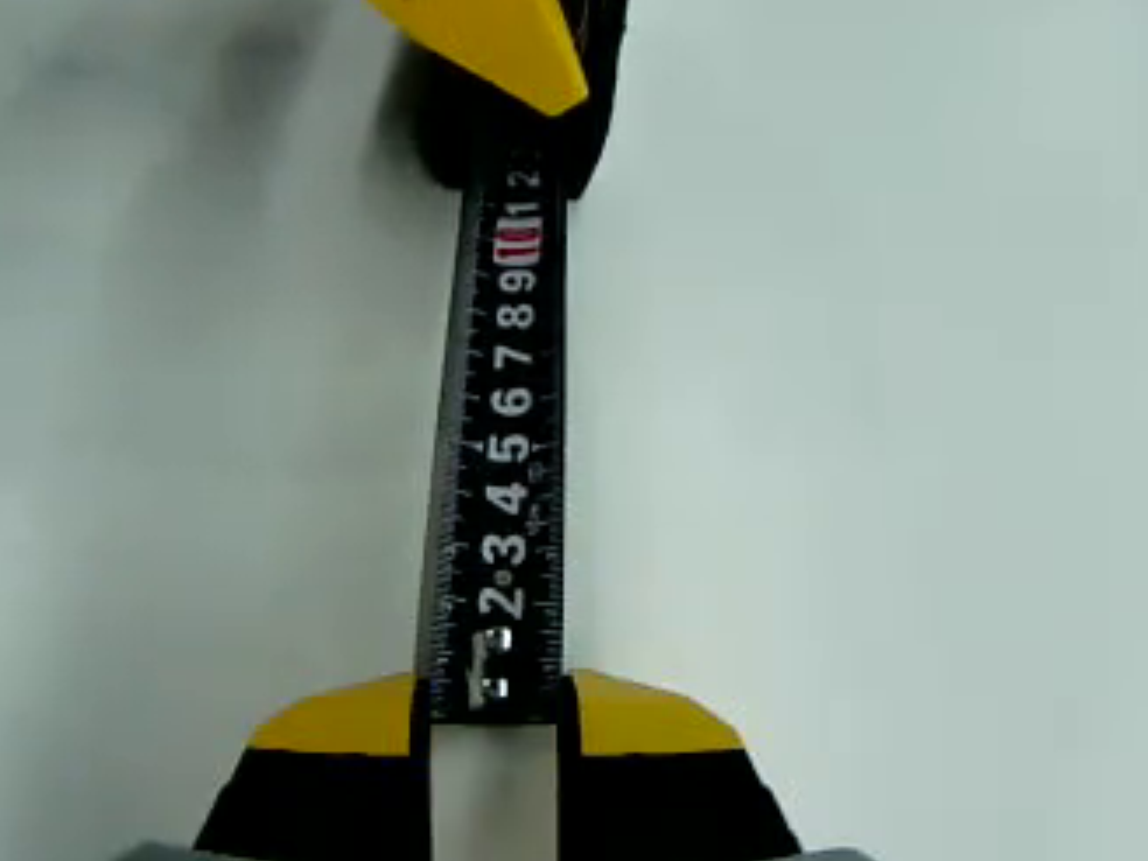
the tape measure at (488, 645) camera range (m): 0.112
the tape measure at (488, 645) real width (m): 0.022
